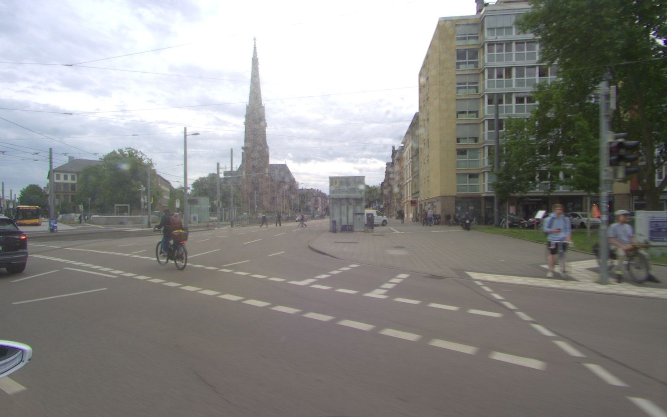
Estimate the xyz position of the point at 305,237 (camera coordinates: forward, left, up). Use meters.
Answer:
(22.30, 1.83, -1.44)

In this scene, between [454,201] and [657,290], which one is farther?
[454,201]

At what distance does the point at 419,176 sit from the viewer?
176 feet

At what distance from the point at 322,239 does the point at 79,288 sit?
1350 centimetres

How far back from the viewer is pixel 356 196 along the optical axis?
26729 mm

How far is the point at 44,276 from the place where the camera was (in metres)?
8.45

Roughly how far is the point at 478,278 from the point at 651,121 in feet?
105

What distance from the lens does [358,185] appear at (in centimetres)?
2710

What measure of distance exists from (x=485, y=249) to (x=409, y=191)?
55.1 metres

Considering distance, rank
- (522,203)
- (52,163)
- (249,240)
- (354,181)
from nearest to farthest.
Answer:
(249,240) → (354,181) → (52,163) → (522,203)

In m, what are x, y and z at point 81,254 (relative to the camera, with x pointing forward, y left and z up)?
(13.21, 9.78, -1.47)

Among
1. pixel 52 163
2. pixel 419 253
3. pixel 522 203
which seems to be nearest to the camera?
pixel 419 253

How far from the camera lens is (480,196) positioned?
38.6 metres

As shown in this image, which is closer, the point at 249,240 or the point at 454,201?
the point at 249,240

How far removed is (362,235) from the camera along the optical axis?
76.2ft

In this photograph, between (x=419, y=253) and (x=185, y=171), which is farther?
(x=185, y=171)

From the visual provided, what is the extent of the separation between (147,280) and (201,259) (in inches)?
149

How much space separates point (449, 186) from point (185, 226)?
3412 cm

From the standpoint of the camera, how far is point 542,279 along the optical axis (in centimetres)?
859

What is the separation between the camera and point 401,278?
8834mm

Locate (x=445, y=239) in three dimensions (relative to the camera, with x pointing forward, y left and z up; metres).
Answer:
(19.02, -6.23, -1.34)

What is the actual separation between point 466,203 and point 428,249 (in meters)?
26.5

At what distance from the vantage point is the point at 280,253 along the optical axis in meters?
13.9
